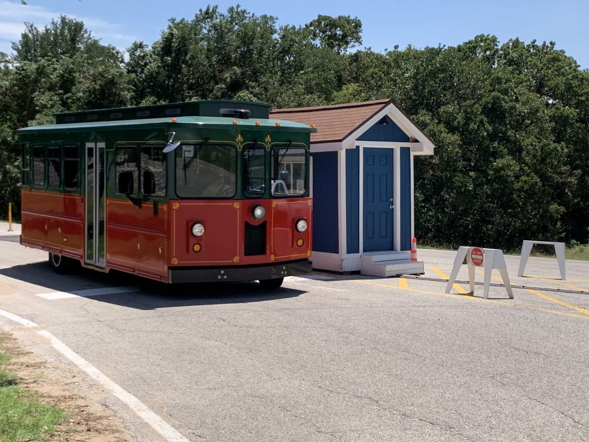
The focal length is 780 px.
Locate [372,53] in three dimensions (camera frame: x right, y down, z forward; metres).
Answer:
(5.24, -11.30, 52.71)

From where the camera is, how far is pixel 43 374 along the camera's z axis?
742cm

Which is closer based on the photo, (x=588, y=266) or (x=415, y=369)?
(x=415, y=369)

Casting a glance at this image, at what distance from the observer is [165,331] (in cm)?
960

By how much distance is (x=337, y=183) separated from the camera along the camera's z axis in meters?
15.2

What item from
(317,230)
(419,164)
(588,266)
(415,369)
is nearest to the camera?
(415,369)

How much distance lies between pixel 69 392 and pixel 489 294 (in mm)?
8002

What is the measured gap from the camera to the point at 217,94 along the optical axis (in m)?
40.4

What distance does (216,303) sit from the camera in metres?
11.8

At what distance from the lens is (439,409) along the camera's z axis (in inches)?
252

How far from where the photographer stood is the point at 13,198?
38.9m

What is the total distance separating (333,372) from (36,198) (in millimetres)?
9761

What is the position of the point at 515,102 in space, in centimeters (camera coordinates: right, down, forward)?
(945, -508, 3337)

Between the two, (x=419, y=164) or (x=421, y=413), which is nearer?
(x=421, y=413)

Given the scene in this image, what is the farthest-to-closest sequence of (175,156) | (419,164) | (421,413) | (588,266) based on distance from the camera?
(419,164) → (588,266) → (175,156) → (421,413)

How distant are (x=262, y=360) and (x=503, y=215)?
26.8m

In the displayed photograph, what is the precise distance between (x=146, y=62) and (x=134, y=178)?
99.6 ft

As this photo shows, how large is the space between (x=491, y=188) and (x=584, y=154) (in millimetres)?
5703

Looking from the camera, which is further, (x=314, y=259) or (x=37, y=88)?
(x=37, y=88)

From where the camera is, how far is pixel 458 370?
7.67 meters

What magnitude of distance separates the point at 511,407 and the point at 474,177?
2738cm

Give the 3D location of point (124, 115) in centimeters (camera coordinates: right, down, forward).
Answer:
(-296, -185, 1373)

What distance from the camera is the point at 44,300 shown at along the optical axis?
11906mm
